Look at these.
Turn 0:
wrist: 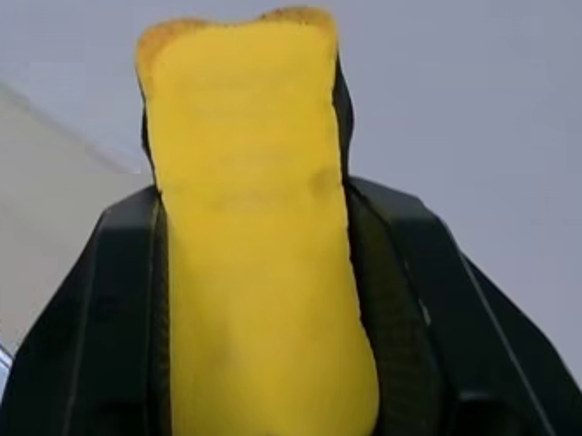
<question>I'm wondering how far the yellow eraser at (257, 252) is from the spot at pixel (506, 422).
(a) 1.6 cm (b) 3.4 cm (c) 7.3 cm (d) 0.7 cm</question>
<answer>b</answer>
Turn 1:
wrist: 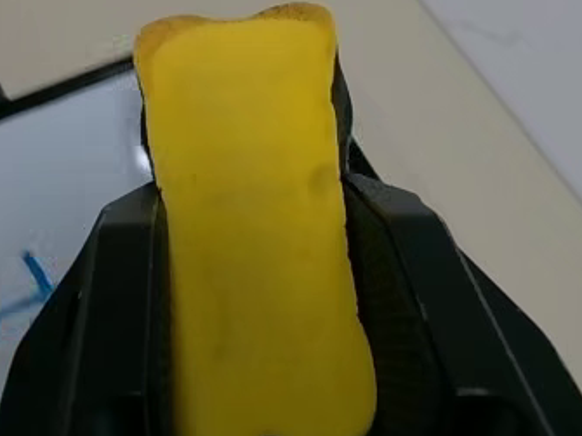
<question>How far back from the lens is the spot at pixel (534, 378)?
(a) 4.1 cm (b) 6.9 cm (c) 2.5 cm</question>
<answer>b</answer>
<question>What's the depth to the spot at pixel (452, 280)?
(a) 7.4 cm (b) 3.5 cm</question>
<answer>a</answer>
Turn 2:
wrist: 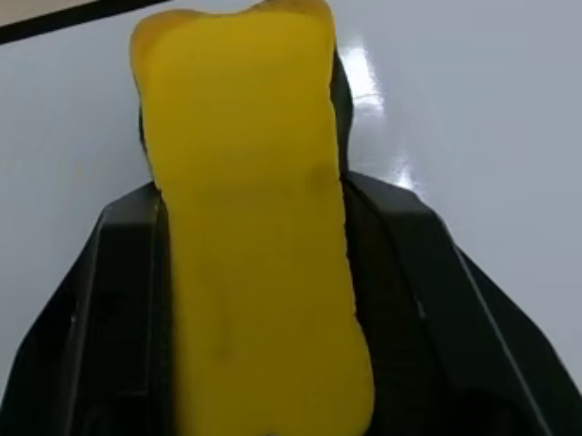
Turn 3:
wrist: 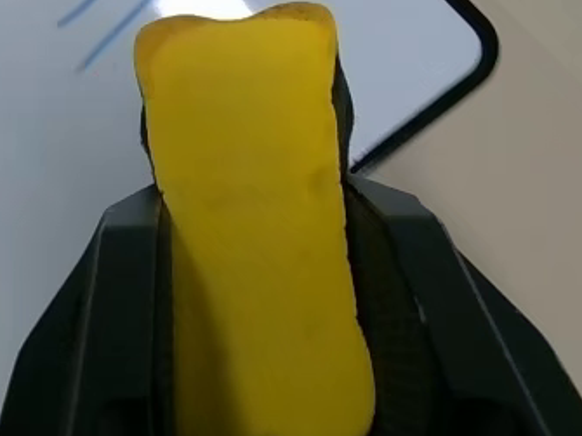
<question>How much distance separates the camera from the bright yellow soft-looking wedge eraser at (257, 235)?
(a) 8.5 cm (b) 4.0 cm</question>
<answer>a</answer>
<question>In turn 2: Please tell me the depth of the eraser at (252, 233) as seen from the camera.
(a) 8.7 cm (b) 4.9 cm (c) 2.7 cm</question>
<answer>a</answer>
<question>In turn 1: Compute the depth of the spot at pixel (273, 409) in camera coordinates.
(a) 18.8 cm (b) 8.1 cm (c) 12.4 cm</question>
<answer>b</answer>
